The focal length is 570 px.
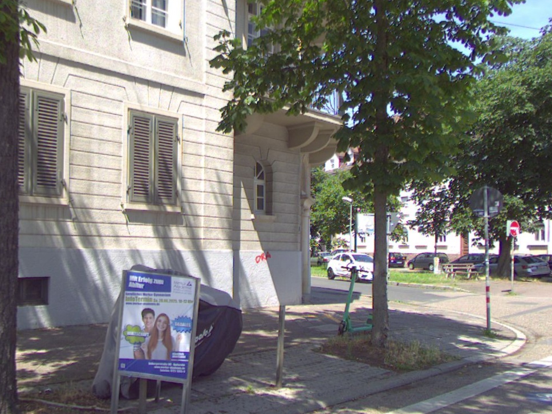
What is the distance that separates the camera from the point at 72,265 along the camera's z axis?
30.0 ft

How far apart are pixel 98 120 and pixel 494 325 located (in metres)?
9.20

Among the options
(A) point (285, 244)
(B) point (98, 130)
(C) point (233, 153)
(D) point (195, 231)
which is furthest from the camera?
(A) point (285, 244)

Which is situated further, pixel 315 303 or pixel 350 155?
pixel 315 303

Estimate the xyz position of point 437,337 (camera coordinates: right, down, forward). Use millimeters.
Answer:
(2697, 2168, 10345)

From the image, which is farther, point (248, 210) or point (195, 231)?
point (248, 210)

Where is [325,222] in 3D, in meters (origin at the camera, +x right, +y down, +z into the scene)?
(3.41, 1.10, 42.18)

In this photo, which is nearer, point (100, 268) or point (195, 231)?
point (100, 268)

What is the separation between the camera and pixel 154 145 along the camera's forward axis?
10614 millimetres

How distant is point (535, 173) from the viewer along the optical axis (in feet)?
104

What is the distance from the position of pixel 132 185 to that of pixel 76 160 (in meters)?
1.24

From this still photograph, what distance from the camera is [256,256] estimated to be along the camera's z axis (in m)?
13.3

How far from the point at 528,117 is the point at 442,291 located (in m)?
14.4

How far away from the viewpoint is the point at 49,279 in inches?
347

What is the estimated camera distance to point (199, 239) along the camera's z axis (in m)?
11.6

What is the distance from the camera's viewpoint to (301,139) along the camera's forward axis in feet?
46.5

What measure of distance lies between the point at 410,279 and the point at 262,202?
652 inches

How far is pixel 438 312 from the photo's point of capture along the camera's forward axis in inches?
579

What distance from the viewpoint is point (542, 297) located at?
66.6 ft

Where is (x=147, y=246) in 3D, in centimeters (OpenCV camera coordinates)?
(-242, 71, 1044)

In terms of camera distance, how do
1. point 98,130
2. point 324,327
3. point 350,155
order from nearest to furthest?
point 350,155, point 98,130, point 324,327

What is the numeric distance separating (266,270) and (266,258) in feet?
0.91

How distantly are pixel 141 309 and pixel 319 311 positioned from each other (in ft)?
27.8
